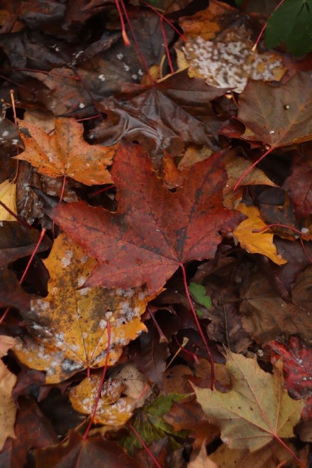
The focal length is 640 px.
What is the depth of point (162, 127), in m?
0.463
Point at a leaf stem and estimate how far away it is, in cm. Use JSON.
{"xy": [198, 326], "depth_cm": 43.9}
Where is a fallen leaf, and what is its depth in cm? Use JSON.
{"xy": [151, 222], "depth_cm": 41.6}
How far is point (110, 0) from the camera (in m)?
0.473
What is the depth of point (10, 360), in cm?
45.2
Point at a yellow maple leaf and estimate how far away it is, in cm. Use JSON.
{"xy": [78, 317], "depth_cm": 43.8}
